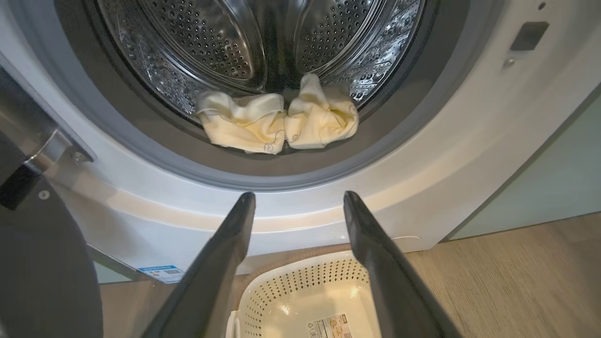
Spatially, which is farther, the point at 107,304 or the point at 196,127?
the point at 107,304

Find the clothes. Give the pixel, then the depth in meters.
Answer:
(277,122), 0.315 meters

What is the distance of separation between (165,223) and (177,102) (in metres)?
0.154

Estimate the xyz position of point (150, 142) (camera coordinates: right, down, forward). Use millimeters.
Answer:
(-138, -21, 213)

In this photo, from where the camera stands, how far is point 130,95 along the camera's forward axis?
208mm

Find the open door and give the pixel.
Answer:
[37, 263]

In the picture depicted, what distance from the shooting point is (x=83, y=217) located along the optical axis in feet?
0.880

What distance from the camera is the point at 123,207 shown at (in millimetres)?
262

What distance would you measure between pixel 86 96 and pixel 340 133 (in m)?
0.239

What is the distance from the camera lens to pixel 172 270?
436 mm

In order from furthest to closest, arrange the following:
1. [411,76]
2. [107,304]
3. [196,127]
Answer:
[107,304], [196,127], [411,76]

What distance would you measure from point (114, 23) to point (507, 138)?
395mm

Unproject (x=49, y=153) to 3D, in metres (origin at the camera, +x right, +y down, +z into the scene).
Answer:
(-0.211, -0.009, 0.185)

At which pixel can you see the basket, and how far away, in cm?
(300, 277), 44.8 cm

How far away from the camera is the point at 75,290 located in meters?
0.187

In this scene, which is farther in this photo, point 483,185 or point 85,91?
point 483,185

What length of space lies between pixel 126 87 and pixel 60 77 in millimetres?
52

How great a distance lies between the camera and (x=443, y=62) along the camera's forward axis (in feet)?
0.601

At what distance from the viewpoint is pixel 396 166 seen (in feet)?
0.914

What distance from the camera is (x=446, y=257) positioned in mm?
524
